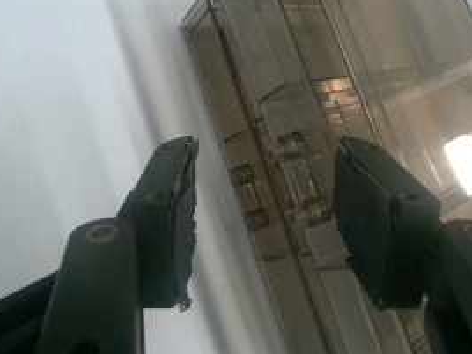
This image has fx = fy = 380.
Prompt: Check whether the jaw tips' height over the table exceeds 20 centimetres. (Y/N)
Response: N

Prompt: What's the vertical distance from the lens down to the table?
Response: 19.6 centimetres

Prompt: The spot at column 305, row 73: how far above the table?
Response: 8.3 centimetres

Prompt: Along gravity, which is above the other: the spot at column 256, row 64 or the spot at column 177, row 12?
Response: the spot at column 256, row 64

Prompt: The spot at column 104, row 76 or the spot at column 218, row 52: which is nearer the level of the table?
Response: the spot at column 104, row 76

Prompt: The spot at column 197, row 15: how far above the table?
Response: 2.2 centimetres

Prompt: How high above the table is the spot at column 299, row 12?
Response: 9.1 centimetres

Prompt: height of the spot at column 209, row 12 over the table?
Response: 3.2 centimetres

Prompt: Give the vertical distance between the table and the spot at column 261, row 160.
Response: 3.4 centimetres

